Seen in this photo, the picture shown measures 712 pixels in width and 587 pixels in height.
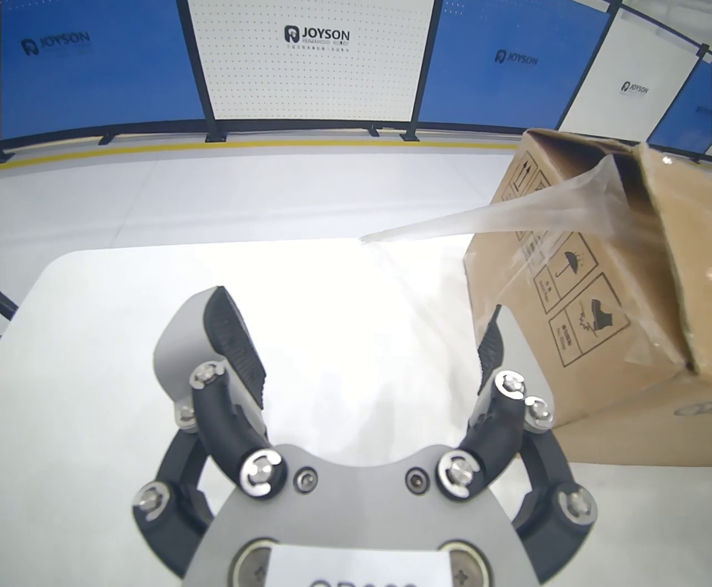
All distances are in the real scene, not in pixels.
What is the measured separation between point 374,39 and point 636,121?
9.301ft

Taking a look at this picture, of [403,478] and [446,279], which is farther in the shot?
[446,279]

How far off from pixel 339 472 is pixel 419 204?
5.444ft

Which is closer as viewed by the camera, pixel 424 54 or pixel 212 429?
pixel 212 429

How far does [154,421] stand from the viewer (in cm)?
20.7

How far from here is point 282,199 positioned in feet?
4.823

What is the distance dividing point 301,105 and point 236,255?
199.7cm

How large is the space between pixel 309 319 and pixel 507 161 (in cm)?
245.7

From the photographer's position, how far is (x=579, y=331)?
13.5 cm

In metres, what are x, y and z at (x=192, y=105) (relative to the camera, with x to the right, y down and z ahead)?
(-1.121, -1.244, 1.665)

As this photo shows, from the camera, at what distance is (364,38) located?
160.7 centimetres

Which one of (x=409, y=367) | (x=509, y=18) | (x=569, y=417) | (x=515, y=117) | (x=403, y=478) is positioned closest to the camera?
(x=403, y=478)

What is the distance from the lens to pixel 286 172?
165.2 centimetres

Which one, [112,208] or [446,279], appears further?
[112,208]

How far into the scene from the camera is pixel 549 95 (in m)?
2.114

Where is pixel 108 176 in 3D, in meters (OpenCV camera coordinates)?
(-1.482, -0.684, 1.449)

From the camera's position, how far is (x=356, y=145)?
199.1 centimetres

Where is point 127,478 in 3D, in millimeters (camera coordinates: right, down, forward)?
(-173, 136, 180)

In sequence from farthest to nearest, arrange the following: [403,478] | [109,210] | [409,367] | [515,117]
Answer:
[515,117] → [109,210] → [409,367] → [403,478]

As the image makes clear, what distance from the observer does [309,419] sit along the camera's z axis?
0.718ft

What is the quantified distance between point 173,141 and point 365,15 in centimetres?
149.8

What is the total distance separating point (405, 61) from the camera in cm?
176.1

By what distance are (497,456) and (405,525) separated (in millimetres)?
29
